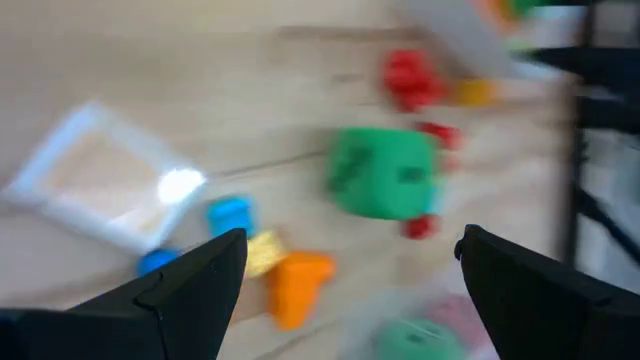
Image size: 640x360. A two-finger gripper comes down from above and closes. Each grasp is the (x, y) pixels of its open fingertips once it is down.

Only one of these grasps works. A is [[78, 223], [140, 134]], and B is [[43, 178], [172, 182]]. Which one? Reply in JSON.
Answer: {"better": "A", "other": "too_narrow"}

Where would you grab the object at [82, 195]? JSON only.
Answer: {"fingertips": [[80, 232], [152, 134]]}

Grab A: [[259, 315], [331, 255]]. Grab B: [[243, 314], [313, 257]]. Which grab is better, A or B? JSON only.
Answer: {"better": "A", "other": "finger_hits_object"}

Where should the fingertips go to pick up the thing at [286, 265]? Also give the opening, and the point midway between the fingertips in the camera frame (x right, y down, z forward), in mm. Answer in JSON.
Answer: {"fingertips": [[268, 325], [284, 235]], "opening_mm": 89, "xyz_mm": [-44, 93, 307]}

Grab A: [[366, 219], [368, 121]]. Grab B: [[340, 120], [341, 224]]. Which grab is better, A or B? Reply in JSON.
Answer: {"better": "A", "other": "slips"}

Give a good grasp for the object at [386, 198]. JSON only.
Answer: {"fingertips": [[365, 219], [381, 122]]}

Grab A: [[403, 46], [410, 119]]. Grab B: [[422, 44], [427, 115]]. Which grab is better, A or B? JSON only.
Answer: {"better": "A", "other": "slips"}

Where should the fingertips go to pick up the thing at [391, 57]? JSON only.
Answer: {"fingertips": [[380, 47], [422, 108]]}

